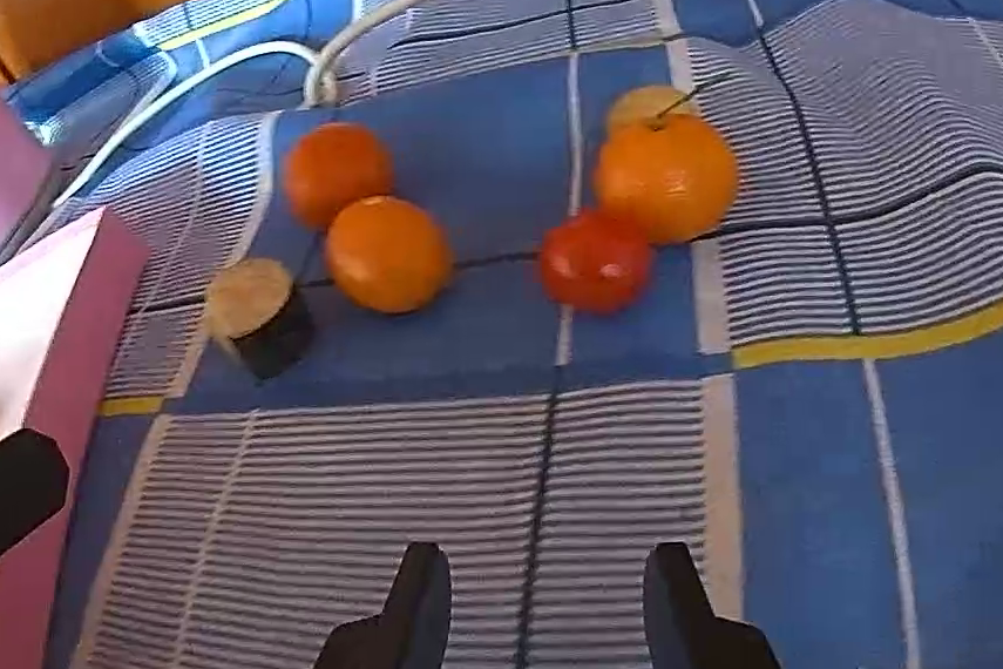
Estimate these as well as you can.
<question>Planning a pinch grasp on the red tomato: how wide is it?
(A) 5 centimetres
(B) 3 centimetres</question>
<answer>(B)</answer>
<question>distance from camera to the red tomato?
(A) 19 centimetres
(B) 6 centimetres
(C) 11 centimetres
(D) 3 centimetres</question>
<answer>(A)</answer>
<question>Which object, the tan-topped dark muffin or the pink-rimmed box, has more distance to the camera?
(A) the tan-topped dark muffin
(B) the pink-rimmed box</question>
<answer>(B)</answer>
